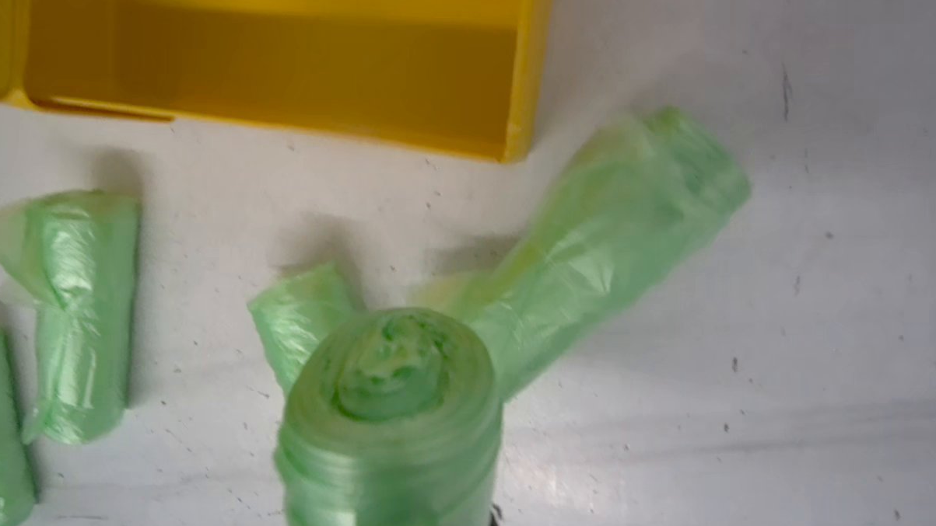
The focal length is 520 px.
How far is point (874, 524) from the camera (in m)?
0.175
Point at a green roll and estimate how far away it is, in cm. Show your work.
Location: (60, 239)
Endpoints: (50, 196), (108, 431)
Apparent size = √((108 − 50)² + (431 − 196)²) = 242 px
Real size ≈ 10.6 cm
Distance = focal length × real size / apparent size = 520 × 10.6 / 242 = 22.8 cm
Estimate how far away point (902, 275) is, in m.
0.166
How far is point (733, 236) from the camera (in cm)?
17.9
